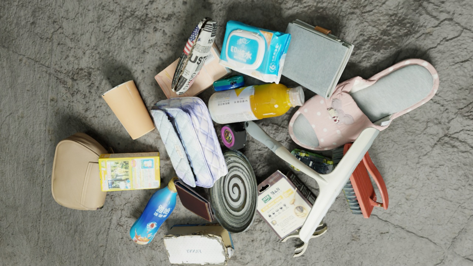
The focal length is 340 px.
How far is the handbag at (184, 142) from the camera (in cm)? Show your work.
Endpoints: (174, 98), (207, 188)
True size: about 20.4 cm
Size in pixels = sqrt((207 - 174)^2 + (188 - 98)^2) = 96 px
Depth = focal length * true size / size in pixels = 340 * 20.4 / 96 = 72.2 cm
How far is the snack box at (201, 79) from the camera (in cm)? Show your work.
Endpoints: (161, 88), (219, 52)
True size: about 14.9 cm
Size in pixels = sqrt((219 - 161)^2 + (88 - 52)^2) = 68 px
Depth = focal length * true size / size in pixels = 340 * 14.9 / 68 = 74.5 cm
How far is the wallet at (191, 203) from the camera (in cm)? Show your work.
Endpoints: (175, 188), (213, 217)
True size: about 11.1 cm
Size in pixels = sqrt((213 - 175)^2 + (217 - 188)^2) = 48 px
Depth = focal length * true size / size in pixels = 340 * 11.1 / 48 = 78.6 cm
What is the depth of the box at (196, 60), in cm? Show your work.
Endpoints: (212, 19), (175, 93)
True size: about 16.1 cm
Size in pixels = sqrt((212 - 175)^2 + (93 - 19)^2) = 83 px
Depth = focal length * true size / size in pixels = 340 * 16.1 / 83 = 66.0 cm
